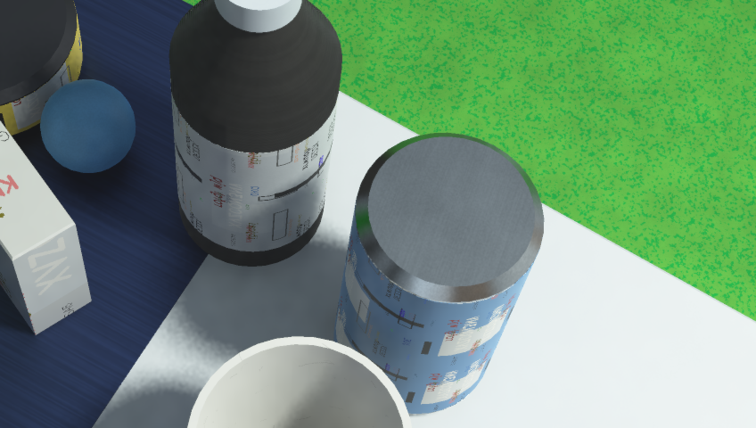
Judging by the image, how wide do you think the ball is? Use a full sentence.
A grasp on the ball requires a jaw opening of about 3.9 cm.
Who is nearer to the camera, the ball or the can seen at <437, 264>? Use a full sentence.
Of the ball and the can seen at <437, 264>, the lower depth value goes to the can.
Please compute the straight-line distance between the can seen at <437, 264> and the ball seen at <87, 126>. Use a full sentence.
The segment joining the can seen at <437, 264> and the ball seen at <87, 126> has a length of 18.4 cm.
